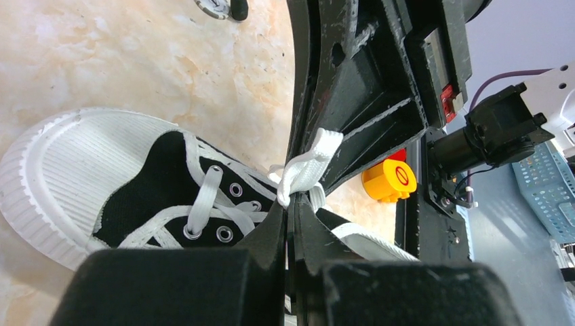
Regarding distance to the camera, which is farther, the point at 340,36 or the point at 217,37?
the point at 217,37

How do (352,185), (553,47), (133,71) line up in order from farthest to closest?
(553,47) → (352,185) → (133,71)

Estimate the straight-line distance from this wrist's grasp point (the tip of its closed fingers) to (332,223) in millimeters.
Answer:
41

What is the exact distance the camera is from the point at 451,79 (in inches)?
5.16

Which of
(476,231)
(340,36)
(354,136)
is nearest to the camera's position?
(340,36)

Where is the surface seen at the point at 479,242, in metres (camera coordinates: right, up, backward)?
(0.293, -0.125, -0.456)

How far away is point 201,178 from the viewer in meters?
0.162

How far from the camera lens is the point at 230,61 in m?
0.285

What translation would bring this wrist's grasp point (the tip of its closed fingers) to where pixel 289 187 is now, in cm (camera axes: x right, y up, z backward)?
(-0.1, 0.9, 2.0)

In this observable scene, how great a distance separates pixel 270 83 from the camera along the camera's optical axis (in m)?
0.308

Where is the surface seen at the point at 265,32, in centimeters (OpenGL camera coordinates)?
(-3.1, 15.2, -34.1)

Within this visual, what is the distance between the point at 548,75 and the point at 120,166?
1.478ft

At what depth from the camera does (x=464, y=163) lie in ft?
1.410

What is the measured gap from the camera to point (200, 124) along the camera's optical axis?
233mm

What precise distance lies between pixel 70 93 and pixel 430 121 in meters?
0.212

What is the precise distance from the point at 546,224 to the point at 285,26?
79.0 cm

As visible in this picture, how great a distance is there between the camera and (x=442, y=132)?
0.514m

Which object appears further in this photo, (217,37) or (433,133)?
(433,133)

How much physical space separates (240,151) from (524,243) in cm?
64.2

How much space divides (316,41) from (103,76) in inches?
6.19

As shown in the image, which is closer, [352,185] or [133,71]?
[133,71]

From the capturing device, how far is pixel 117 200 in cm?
13.7

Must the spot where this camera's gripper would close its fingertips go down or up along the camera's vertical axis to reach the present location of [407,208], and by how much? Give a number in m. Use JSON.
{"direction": "down", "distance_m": 0.040}

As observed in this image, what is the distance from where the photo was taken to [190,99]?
23.7 centimetres

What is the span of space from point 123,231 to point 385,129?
5.42 inches

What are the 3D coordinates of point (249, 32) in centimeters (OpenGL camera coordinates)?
(-4.8, 14.5, -32.3)

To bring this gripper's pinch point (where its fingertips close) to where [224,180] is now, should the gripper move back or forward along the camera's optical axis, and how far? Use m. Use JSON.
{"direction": "forward", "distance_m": 0.021}
